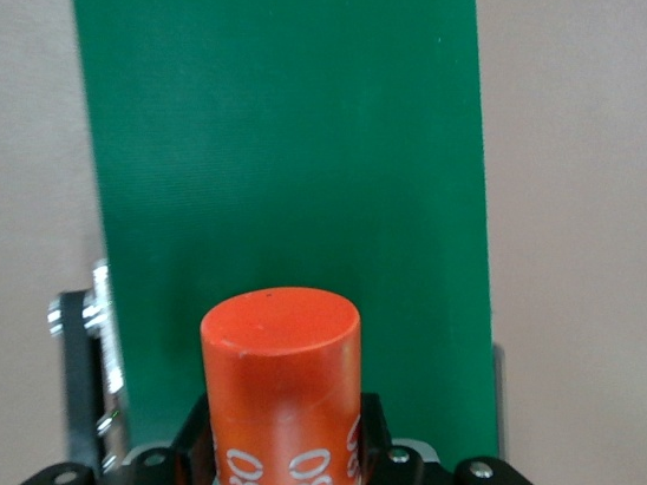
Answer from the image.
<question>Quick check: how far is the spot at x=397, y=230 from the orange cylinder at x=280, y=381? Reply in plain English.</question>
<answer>8.6 cm or so.</answer>
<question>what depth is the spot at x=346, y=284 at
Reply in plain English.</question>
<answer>It's roughly 17.6 cm from the lens.</answer>
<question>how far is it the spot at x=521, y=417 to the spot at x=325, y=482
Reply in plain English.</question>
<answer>I get 21.0 cm.</answer>
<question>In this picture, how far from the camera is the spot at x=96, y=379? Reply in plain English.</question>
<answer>18.0 cm.</answer>
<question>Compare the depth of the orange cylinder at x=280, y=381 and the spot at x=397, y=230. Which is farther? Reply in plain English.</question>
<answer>The farther one is the spot at x=397, y=230.</answer>
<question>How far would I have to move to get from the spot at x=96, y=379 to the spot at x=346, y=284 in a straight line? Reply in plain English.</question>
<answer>Around 10.6 cm.</answer>
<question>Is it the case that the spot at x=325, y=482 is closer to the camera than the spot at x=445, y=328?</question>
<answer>yes</answer>
